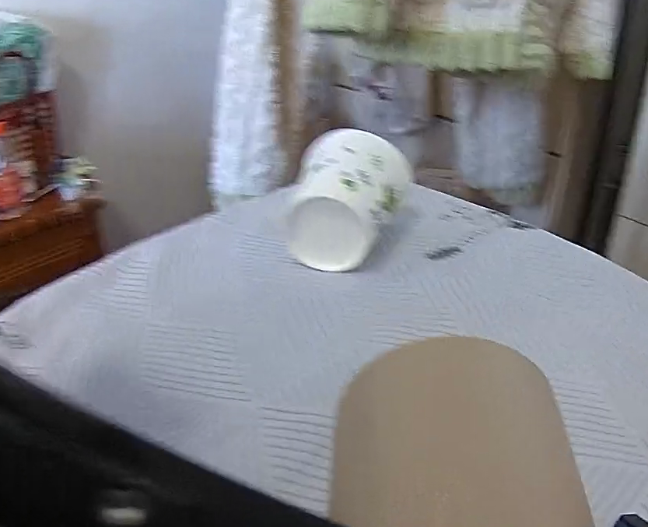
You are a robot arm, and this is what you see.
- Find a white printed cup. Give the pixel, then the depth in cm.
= [353, 210], 32.7 centimeters
